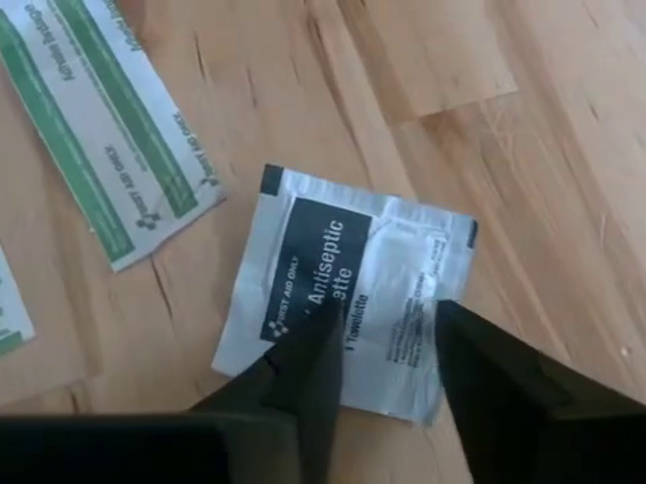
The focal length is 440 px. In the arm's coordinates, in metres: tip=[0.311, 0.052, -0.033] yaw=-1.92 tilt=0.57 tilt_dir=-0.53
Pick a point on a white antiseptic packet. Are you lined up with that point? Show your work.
White antiseptic packet: at (358, 269)
Spot straight below the gripper: (395, 316)
Offset right in the image ≈ -0.013 m
Offset up in the image ≈ 0.008 m
Image right, in the arm's axes = (cos(yaw), sin(yaw)) = (cos(-1.92), sin(-1.92)) = (-0.342, -0.940)
Image up, in the arm's axes = (-sin(yaw), cos(yaw)) = (0.940, -0.342)
Move = offset right * image right + offset up * image up = -0.013 * (-0.342, -0.940) + 0.008 * (0.940, -0.342) = (0.012, 0.009) m
Goal = tip + move = (0.311, 0.052) + (0.012, 0.009) = (0.323, 0.061) m
Length of the move = sqrt(0.012^2 + 0.009^2) = 0.015 m
Lined up (within 0.02 m)? 0.015 < 0.02, so yes
